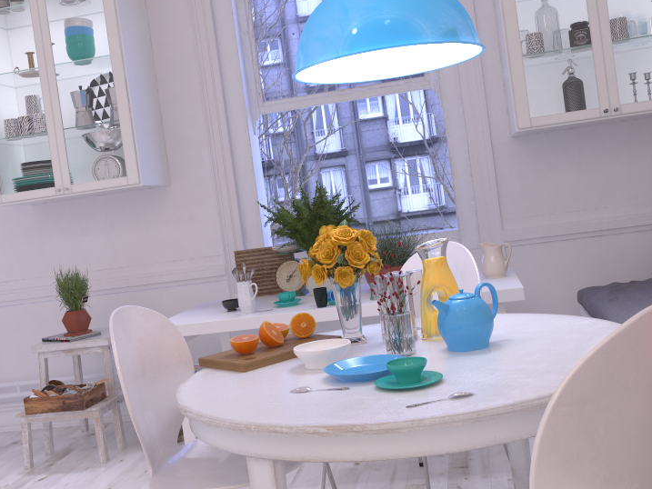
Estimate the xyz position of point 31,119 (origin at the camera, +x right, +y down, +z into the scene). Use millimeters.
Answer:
(-1473, -625, 4001)

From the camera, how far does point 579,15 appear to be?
11.6 feet

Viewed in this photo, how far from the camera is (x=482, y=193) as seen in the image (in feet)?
13.3

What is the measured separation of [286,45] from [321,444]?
3.13 m

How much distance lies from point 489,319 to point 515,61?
1.95 metres

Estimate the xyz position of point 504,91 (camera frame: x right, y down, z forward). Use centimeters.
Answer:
(89, -76, 400)

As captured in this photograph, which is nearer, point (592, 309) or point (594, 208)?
point (592, 309)

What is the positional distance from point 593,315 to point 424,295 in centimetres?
152

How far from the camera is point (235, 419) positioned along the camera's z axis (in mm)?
1629

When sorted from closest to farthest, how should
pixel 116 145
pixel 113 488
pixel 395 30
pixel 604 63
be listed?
pixel 395 30
pixel 113 488
pixel 604 63
pixel 116 145

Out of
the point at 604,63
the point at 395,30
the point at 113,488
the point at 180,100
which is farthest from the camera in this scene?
the point at 180,100

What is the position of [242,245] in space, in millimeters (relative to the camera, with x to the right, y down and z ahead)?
(-444, 7, 4278)

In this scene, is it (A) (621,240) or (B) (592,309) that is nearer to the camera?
(B) (592,309)

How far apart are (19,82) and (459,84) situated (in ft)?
7.25

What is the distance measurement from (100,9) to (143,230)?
1174 millimetres

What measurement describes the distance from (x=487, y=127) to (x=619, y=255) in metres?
0.90

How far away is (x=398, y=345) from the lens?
2.01 m

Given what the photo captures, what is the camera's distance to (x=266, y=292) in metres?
3.96

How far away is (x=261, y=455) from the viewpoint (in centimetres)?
161

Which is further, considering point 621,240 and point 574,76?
point 621,240

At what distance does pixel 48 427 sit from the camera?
154 inches

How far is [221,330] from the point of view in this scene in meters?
3.27

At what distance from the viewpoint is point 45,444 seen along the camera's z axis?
12.8 feet
